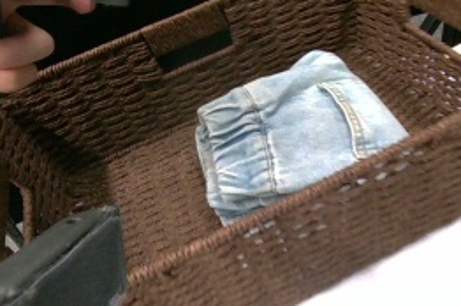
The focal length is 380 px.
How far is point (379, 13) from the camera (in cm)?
39.2
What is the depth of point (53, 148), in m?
0.390
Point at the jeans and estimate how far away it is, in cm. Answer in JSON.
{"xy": [291, 138], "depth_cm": 29.3}
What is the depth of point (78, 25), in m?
0.384
